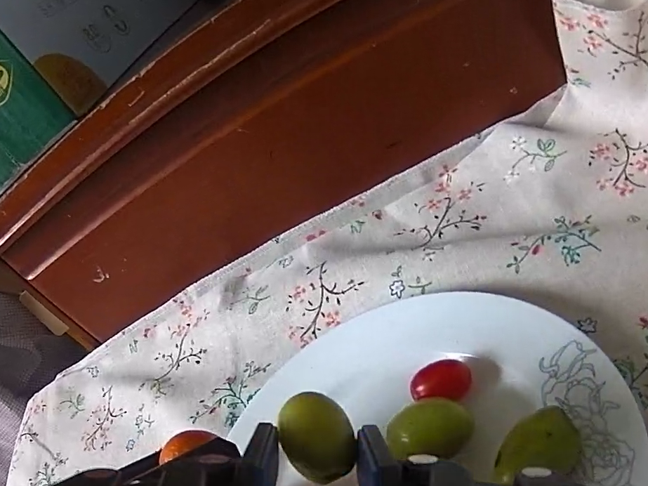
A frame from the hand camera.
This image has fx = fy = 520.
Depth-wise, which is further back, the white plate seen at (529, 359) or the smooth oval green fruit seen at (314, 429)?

The white plate

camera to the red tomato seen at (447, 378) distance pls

Approximately 21 cm

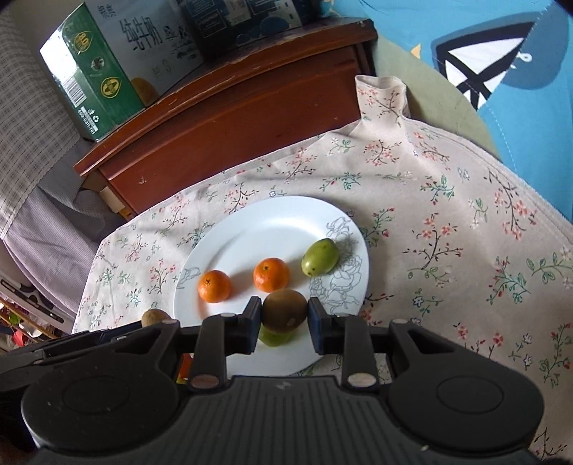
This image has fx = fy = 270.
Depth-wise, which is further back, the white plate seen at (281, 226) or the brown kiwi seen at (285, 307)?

The white plate

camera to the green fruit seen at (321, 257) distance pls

Approximately 22 cm

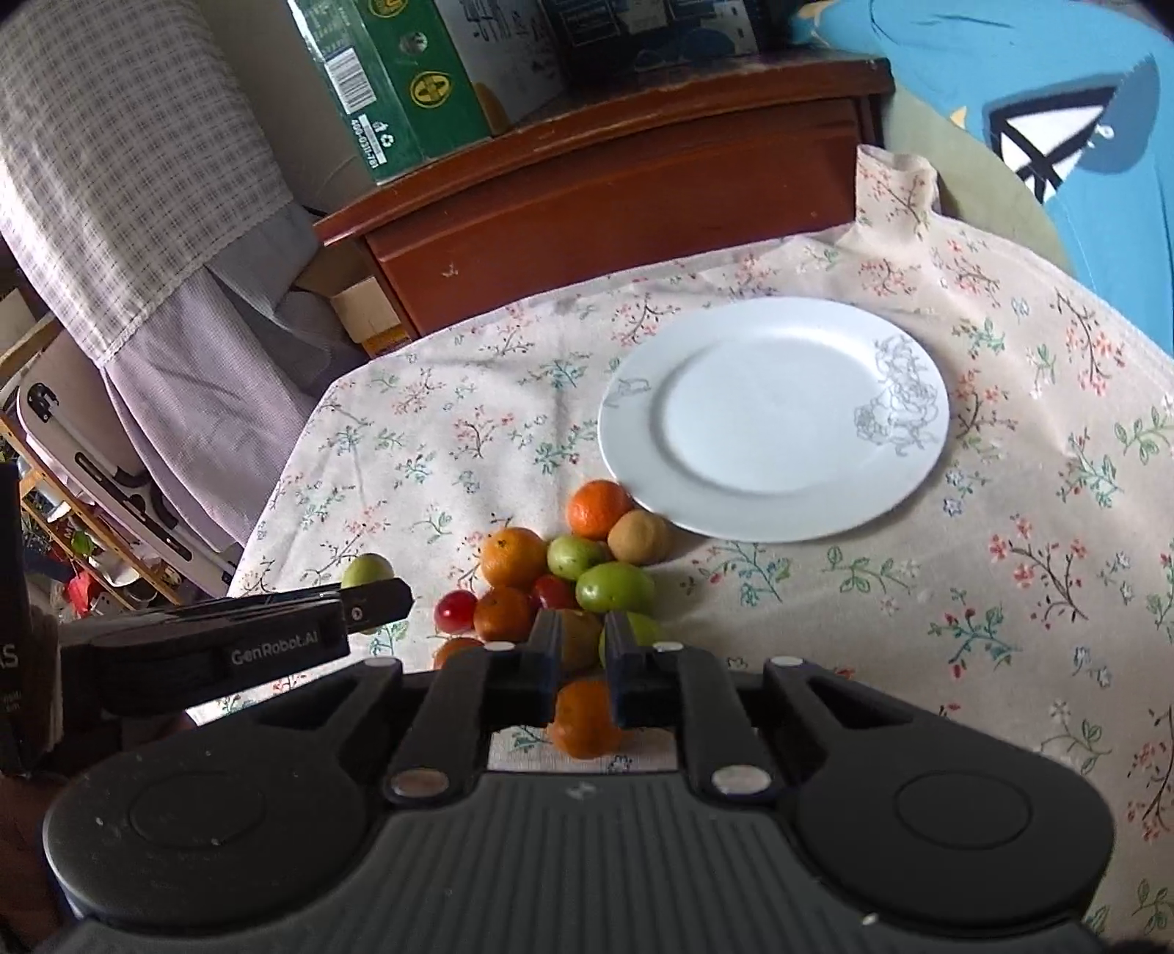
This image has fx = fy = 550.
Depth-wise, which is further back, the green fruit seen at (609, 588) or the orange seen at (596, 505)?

The orange

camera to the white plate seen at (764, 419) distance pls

Approximately 30 cm

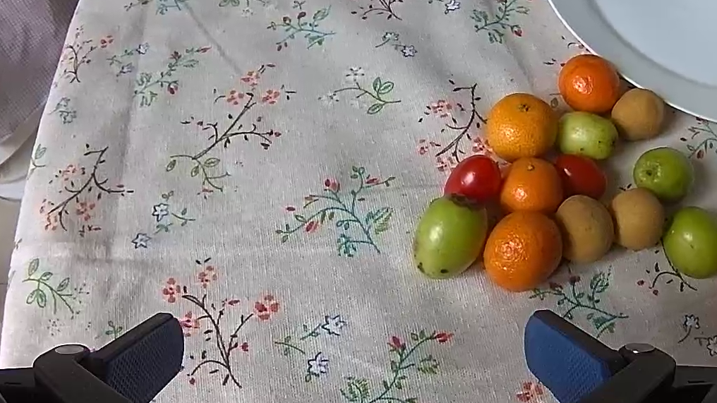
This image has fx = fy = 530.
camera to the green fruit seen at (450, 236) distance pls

Approximately 20 cm

